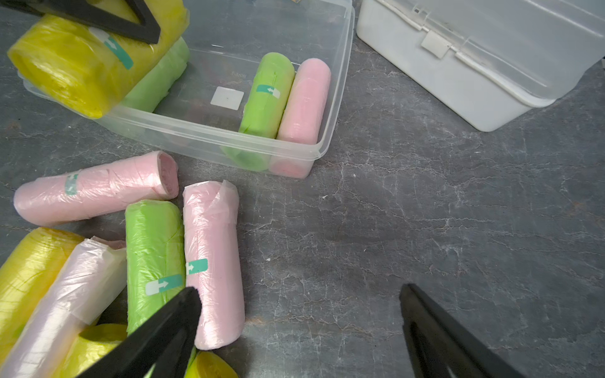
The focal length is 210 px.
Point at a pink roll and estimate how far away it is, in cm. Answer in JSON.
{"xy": [87, 193], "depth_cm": 21.1}
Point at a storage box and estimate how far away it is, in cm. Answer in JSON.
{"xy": [236, 30], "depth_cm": 35.0}
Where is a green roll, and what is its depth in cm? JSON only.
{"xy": [154, 219], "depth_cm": 20.3}
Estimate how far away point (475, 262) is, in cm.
24.4
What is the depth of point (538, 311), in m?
0.23
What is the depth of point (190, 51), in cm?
33.3
